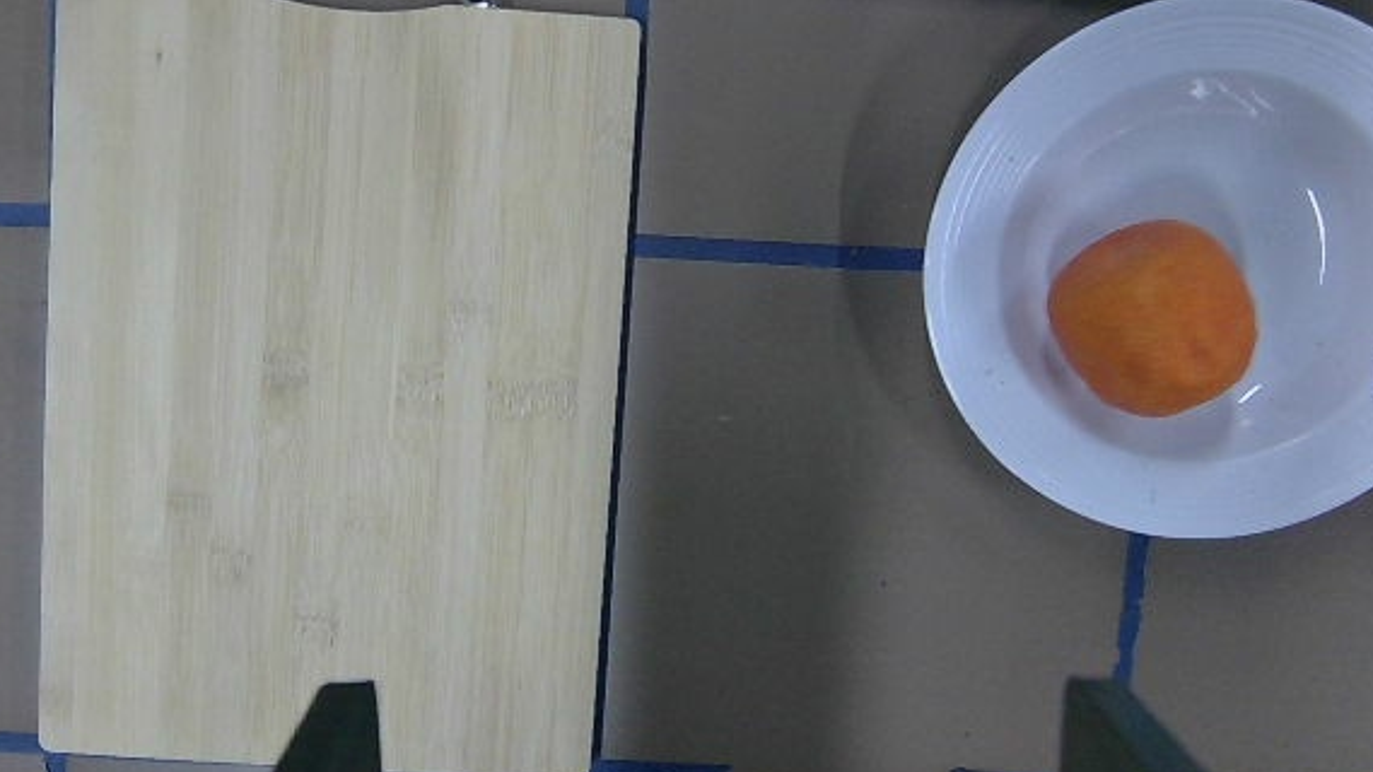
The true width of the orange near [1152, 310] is 7.4 centimeters.
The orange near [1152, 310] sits 45.1 centimeters from the camera.
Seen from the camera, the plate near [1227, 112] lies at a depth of 46.6 centimeters.
